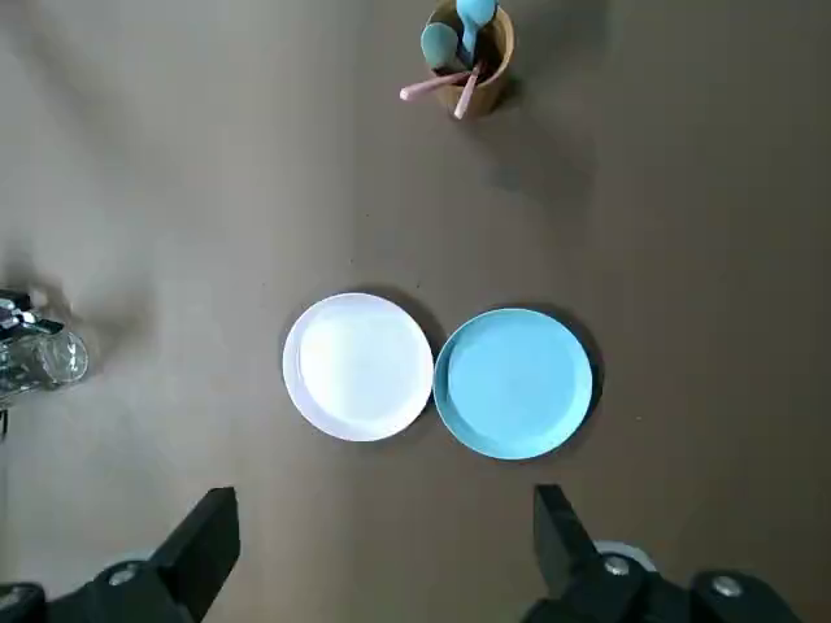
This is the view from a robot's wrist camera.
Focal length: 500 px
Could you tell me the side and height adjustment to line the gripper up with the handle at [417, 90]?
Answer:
right: 0.3 in; up: 7.8 in
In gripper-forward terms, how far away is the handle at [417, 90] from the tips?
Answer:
9.9 in
